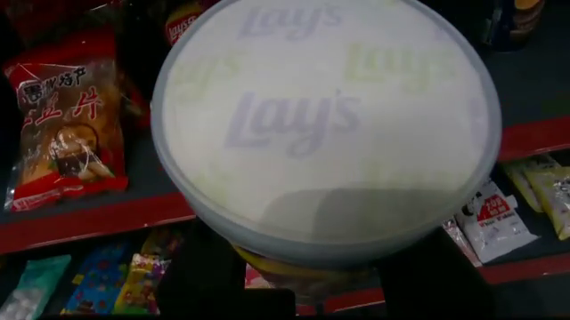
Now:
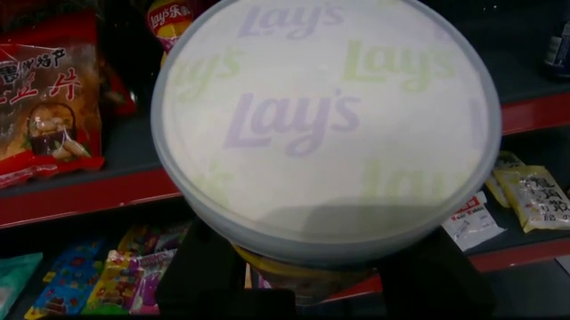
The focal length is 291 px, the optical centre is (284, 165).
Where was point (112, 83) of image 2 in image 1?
[132, 96]
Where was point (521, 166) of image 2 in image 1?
[556, 167]
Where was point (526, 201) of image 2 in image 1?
[562, 206]
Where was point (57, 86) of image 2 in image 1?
[80, 106]
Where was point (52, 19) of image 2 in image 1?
[72, 35]
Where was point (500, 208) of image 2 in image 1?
[533, 213]
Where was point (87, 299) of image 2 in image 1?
[115, 302]
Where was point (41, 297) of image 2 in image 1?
[71, 299]
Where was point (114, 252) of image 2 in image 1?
[138, 256]
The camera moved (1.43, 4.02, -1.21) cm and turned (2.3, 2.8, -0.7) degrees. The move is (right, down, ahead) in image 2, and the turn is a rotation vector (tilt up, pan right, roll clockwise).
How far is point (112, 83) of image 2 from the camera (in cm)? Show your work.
Same point in image 1: (132, 96)
Lens distortion: small
Corrected for the turn = (132, 96) rotated by (-2.3, -2.8, 0.7) degrees = (116, 105)
Disparity in y = 105 - 83 = 22 px
Pixels from centre = 105 - 165 = -60 px
Depth = (focal length * move down - pixels from centre * move ahead) / disparity = (291 * 4.02 - (-60) * (-1.21)) / 22 = (1169.82 - 72.6) / 22 = 1097.22 / 22 = 49.9 cm
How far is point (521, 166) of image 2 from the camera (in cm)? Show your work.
Same point in image 1: (556, 167)
Lens distortion: small
Corrected for the turn = (556, 167) rotated by (-2.3, -2.8, 0.7) degrees = (531, 181)
Disparity in y = 181 - 166 = 15 px
Pixels from centre = 181 - 165 = 16 px
Depth = (focal length * move down - pixels from centre * move ahead) / disparity = (291 * 4.02 - 16 * (-1.21)) / 15 = (1169.82 - (-19.36)) / 15 = 1189.18 / 15 = 79.3 cm
